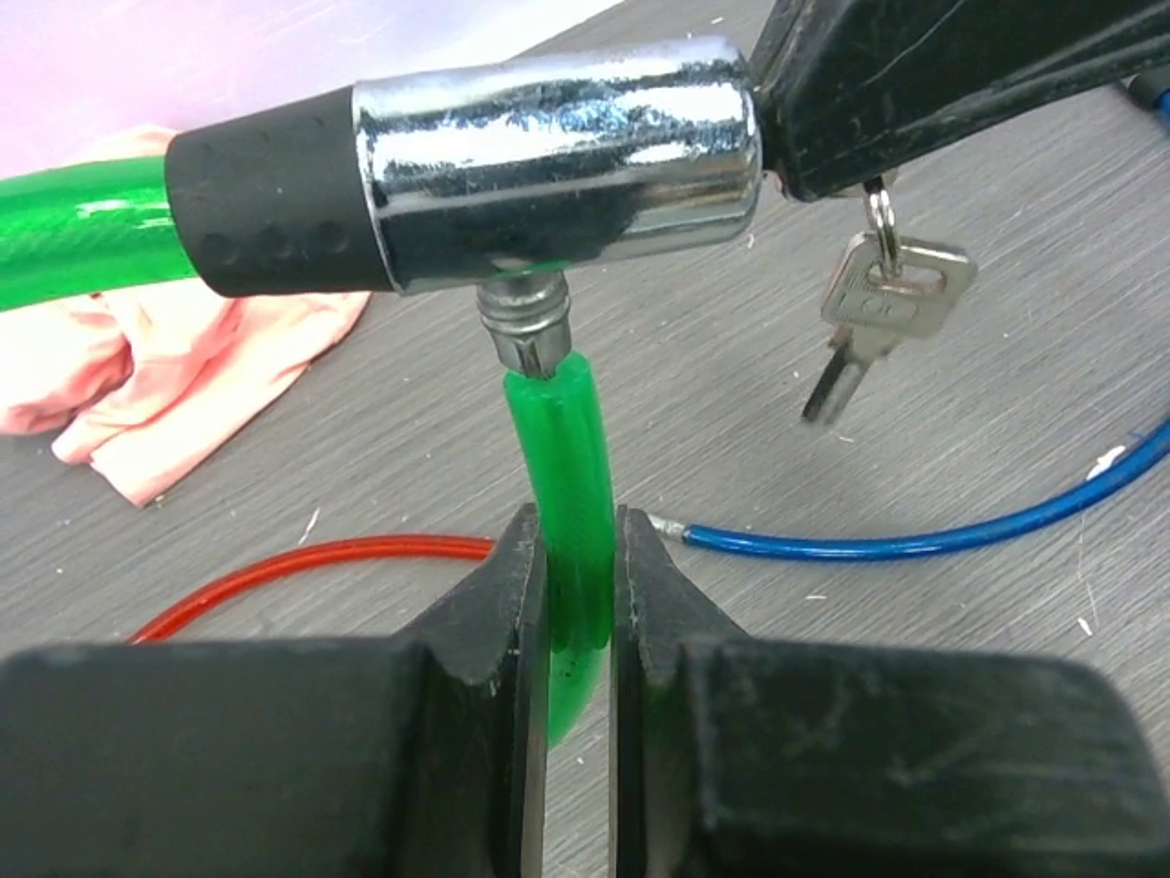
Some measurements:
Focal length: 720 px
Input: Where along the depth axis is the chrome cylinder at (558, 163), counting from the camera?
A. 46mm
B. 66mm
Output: B
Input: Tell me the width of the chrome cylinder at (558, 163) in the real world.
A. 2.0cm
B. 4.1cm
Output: A
